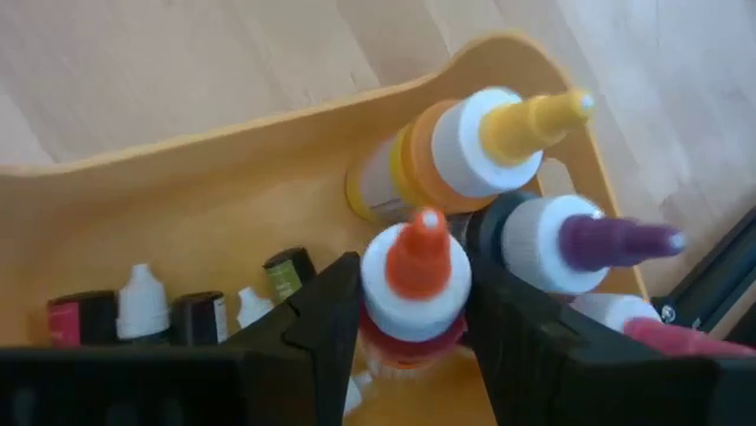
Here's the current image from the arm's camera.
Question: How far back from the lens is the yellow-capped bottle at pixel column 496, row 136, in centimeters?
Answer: 9 cm, roughly.

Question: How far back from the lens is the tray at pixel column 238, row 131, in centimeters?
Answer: 11 cm, roughly.

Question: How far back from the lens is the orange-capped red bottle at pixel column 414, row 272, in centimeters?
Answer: 8 cm, roughly.

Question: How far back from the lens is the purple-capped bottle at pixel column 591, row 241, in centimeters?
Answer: 9 cm, roughly.

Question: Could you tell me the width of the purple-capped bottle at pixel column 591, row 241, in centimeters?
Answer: Best guess: 1 cm.

